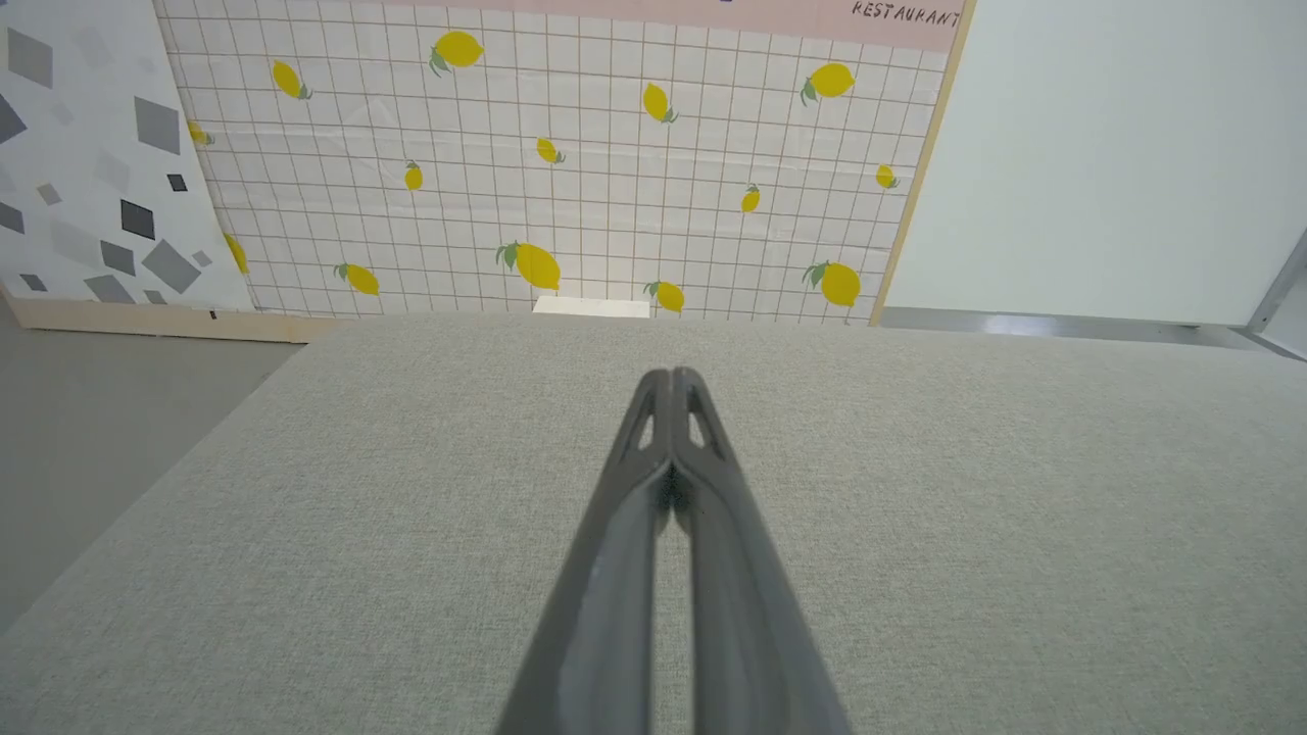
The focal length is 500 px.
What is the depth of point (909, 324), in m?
1.22
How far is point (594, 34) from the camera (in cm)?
76.0
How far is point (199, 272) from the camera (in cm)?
94.6
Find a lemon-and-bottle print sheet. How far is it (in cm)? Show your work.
Location: (470, 159)
Endpoints: (201, 162), (919, 162)
Span in pixels = 919 - 201 = 718 px
Physical span ≈ 125.3 cm
Depth = focal length * physical span / span in pixels = 500 * 125.3 / 718 = 87.3 cm
